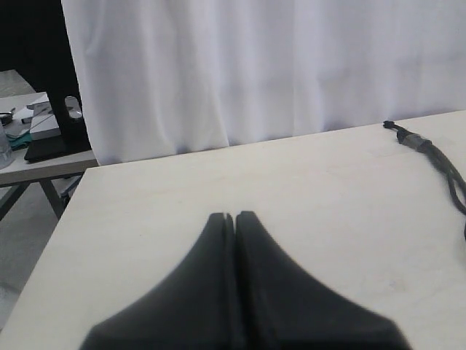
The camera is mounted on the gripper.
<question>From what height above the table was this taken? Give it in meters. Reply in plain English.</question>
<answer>The camera is at 0.284 m.</answer>
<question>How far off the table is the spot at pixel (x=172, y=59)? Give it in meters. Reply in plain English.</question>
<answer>Its height is 0.184 m.</answer>
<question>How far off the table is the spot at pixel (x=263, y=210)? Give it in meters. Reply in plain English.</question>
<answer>It's 0.000 m up.</answer>
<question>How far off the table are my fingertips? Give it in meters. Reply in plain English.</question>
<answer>The tips are 0.204 m up.</answer>
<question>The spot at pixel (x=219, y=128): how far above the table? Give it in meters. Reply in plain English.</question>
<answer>It's 0.045 m up.</answer>
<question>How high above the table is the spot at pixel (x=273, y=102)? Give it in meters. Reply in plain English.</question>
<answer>Its height is 0.075 m.</answer>
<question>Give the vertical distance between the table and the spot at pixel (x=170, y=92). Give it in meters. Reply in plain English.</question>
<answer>Its height is 0.128 m.</answer>
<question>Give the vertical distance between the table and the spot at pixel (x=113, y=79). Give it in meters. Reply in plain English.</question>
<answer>It's 0.162 m up.</answer>
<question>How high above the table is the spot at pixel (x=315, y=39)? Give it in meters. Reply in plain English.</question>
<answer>It's 0.181 m up.</answer>
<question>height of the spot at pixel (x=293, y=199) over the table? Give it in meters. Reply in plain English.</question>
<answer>Its height is 0.000 m.</answer>
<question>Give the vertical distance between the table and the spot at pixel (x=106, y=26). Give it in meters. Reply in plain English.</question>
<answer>It's 0.246 m up.</answer>
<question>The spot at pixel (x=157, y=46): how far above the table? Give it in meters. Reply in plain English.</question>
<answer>Its height is 0.207 m.</answer>
